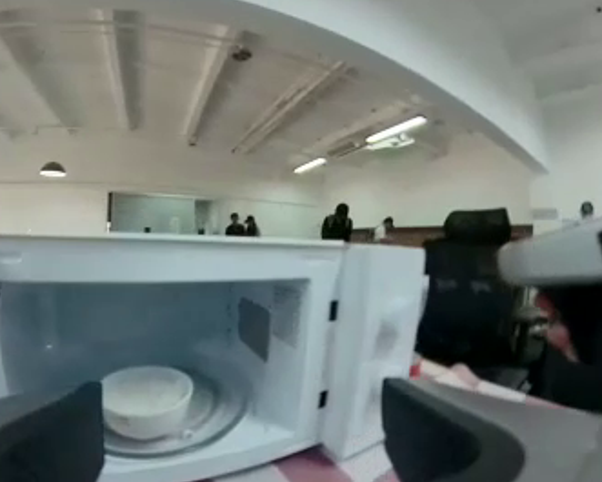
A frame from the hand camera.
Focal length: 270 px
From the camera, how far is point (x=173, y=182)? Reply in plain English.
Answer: From the lens, point (x=173, y=182) is about 514cm away.
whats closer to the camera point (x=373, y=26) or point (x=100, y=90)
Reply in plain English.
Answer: From the camera's viewpoint, the closer of point (x=373, y=26) and point (x=100, y=90) is point (x=373, y=26).
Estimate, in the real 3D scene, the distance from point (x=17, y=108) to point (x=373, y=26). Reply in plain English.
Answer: Straight-line distance, point (x=17, y=108) to point (x=373, y=26): 547cm.
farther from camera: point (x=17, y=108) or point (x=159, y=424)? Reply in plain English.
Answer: Of point (x=17, y=108) and point (x=159, y=424), the one with the larger depth is point (x=17, y=108).
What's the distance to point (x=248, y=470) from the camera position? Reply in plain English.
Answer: Point (x=248, y=470) lies at roughly 25cm from the camera.
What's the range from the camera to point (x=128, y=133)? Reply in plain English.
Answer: Seen from the camera, point (x=128, y=133) lies at a depth of 466cm.
